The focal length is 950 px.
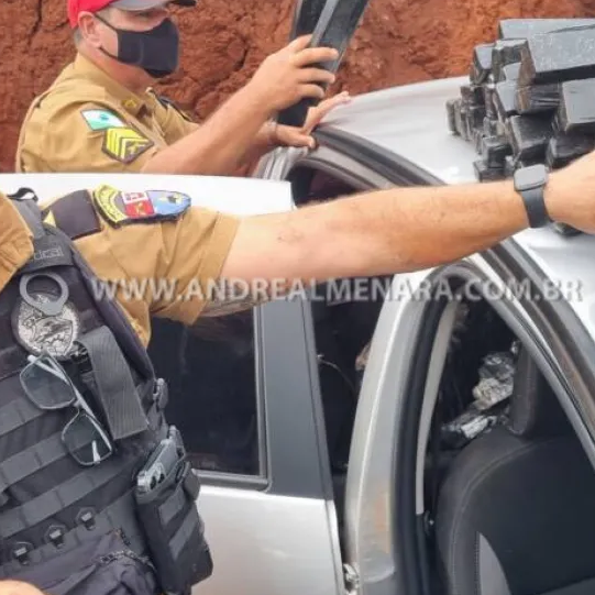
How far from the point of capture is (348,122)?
8.53 feet

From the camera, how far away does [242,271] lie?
5.39 ft

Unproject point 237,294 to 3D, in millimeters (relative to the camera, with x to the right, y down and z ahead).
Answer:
(-107, -6, 1693)

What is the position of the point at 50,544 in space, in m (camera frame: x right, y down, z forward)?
(-0.36, 0.36, 1.41)

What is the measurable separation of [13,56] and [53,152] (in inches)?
108

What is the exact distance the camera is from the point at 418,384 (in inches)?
74.0

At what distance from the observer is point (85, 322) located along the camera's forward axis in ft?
4.62

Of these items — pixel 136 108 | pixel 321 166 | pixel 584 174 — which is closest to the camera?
pixel 584 174

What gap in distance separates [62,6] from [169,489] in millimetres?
4302

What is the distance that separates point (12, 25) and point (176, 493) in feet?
14.3

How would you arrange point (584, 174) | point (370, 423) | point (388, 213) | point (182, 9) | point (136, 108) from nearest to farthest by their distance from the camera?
point (584, 174), point (388, 213), point (370, 423), point (136, 108), point (182, 9)

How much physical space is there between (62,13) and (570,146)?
430 centimetres

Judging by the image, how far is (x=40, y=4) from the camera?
17.2ft

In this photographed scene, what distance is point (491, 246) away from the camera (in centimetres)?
155

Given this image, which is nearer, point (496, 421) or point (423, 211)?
point (423, 211)

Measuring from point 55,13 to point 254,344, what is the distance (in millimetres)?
3859

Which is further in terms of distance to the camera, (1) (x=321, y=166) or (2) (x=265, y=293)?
(1) (x=321, y=166)

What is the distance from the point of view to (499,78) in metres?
1.78

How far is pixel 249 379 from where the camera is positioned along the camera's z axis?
1933 millimetres

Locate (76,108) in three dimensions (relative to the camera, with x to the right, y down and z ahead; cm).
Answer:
(-66, -56, 286)

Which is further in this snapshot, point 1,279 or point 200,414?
point 200,414

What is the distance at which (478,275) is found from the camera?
5.36 feet

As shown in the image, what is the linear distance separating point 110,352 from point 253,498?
1.68 feet
